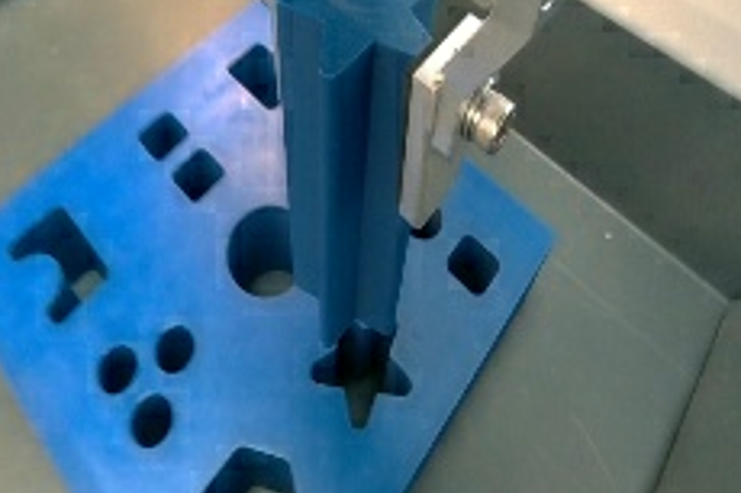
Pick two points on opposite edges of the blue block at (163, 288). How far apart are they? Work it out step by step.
Actual size ≈ 23.3 cm
Endpoints: (27, 185), (411, 478)
Apparent size = √((411 − 27)² + (478 − 185)²) = 483 px
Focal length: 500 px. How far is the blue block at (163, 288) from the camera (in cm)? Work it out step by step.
Depth = focal length × actual size / apparent size = 500 × 23.3 / 483 = 24.1 cm
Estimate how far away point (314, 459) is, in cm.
21.6
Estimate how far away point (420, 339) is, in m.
0.241
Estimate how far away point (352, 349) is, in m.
0.259
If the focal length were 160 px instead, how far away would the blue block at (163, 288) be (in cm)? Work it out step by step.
Depth = focal length × actual size / apparent size = 160 × 23.3 / 483 = 7.7 cm
